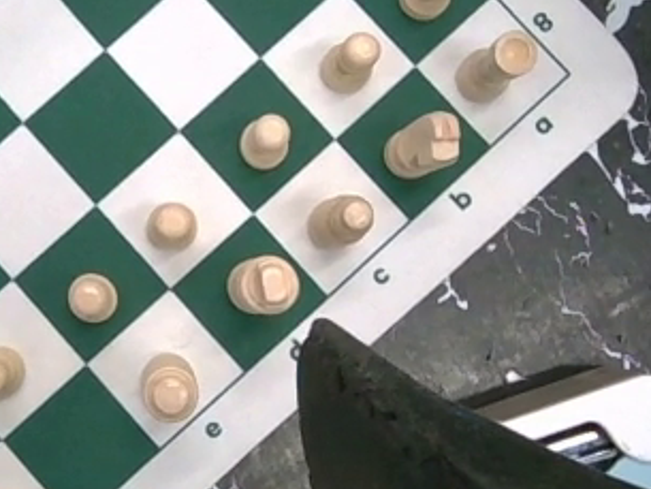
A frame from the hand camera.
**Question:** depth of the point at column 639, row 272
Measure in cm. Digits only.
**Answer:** 33.3

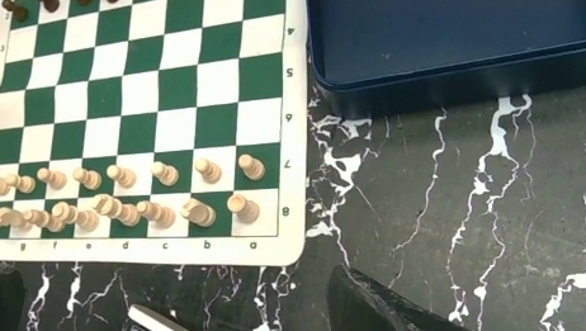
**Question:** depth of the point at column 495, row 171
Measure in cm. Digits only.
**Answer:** 39.1

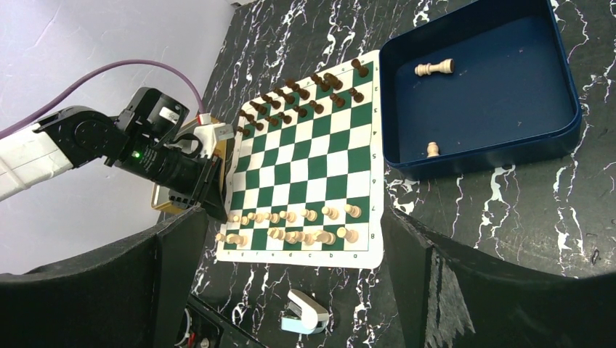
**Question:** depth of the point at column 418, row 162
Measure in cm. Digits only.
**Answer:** 34.2

